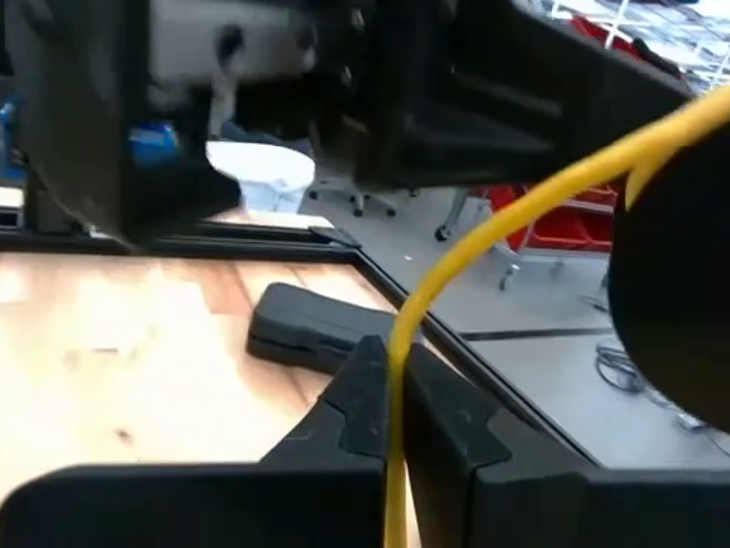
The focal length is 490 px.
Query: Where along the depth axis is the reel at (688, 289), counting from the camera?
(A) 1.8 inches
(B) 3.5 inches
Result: B
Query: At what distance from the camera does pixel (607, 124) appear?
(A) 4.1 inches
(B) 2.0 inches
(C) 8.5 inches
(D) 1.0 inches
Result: A
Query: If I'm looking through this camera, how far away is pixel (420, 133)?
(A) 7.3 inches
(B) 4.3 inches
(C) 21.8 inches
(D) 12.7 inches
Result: B
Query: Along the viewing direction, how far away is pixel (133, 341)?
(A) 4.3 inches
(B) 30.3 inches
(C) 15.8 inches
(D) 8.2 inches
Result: C
